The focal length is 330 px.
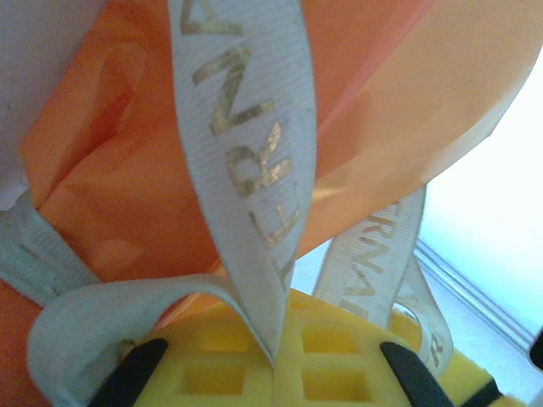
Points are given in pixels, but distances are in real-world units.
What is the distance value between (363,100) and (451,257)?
732mm

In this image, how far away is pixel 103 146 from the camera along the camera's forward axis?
0.226 ft

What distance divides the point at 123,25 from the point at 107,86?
14 mm

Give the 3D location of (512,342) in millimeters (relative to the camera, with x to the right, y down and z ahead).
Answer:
(523, 303, 712)

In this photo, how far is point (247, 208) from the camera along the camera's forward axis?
59mm

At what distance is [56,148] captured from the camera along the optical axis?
0.06 meters

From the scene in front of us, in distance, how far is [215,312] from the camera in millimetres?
76

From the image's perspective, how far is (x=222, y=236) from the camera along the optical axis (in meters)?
0.06

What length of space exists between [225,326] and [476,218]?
2.000ft

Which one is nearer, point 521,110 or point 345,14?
point 345,14

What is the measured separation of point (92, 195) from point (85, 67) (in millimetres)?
27

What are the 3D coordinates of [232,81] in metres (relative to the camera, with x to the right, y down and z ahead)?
(-0.006, -0.019, 0.052)

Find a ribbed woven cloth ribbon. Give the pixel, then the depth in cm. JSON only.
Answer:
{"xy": [246, 110], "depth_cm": 5.4}

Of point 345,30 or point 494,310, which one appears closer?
point 345,30

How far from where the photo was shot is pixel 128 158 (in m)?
0.07

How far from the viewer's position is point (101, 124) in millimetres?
68

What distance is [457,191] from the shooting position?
0.55 metres

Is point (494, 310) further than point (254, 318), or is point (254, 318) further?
point (494, 310)
